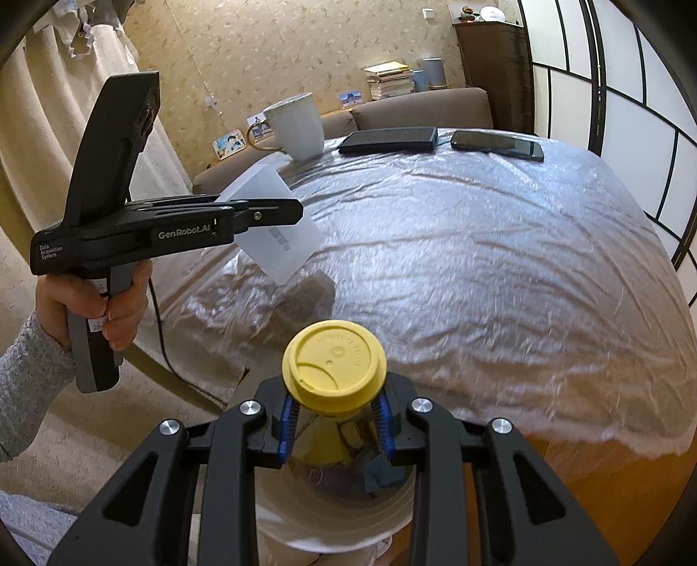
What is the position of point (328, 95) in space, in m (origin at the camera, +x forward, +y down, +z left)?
(1.299, -1.195, 0.055)

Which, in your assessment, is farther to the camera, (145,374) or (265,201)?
(145,374)

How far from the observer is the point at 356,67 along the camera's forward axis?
3.940ft

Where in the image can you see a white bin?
[336, 518]

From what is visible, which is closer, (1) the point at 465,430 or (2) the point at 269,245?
(1) the point at 465,430

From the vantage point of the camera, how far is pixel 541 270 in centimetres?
16.5

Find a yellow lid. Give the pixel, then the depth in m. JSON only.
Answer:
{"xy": [335, 366], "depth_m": 0.083}

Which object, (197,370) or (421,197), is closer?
(197,370)

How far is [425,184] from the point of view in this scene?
0.913ft

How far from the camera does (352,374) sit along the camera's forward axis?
81 millimetres

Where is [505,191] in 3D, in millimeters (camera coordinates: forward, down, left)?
(235, -111, -183)

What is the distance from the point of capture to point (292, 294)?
8.84 inches

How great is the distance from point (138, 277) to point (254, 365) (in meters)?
0.108

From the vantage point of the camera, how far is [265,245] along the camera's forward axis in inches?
7.02

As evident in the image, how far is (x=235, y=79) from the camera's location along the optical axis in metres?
1.079

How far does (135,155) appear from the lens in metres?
0.113

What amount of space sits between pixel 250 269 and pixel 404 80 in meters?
1.641

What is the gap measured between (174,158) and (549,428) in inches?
65.23

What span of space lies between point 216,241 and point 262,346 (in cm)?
10.2
